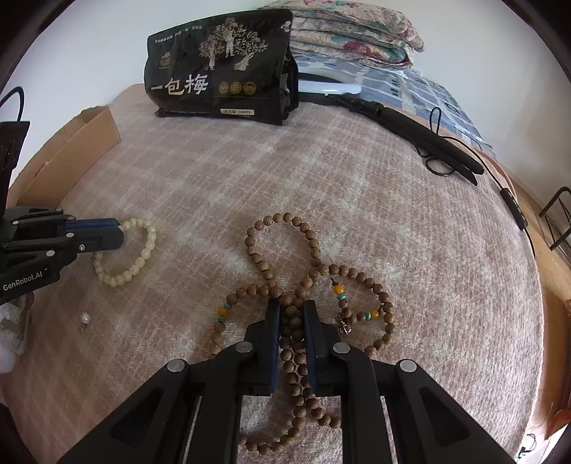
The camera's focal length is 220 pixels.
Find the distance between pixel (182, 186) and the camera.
173 millimetres.
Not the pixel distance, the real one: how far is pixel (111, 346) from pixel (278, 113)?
275 millimetres.
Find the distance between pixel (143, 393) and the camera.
45 millimetres.
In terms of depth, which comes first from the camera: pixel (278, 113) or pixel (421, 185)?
Pixel (421, 185).
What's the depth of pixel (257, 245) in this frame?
143 millimetres.
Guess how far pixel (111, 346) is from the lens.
100 millimetres.
